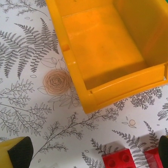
Q1. Does the hand's line of travel pass the red brick located at (122, 165) at a distance of 3 cm or less?
A1. No

Q2. Advance the TCP 1.6 cm along its approach direction: would it remain short of the red brick located at (122, 165)?
A2. Yes

